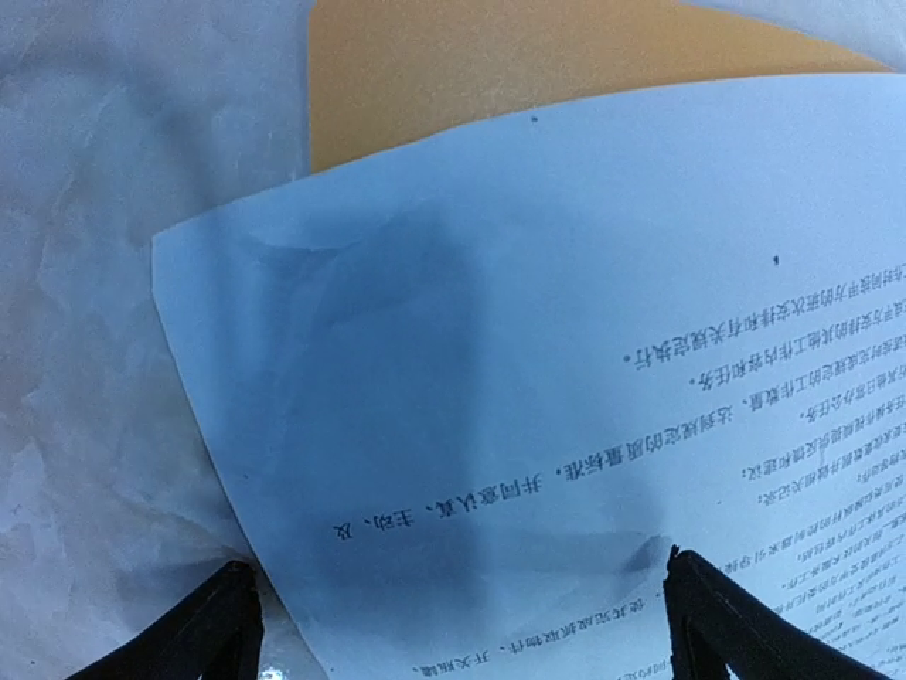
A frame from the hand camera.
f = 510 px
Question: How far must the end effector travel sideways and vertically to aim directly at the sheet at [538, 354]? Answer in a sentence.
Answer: To line the gripper up with the sheet at [538, 354], it should move 1 cm to the right and 4 cm up.

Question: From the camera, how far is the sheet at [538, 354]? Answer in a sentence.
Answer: Seen from the camera, the sheet at [538, 354] lies at a depth of 9 cm.

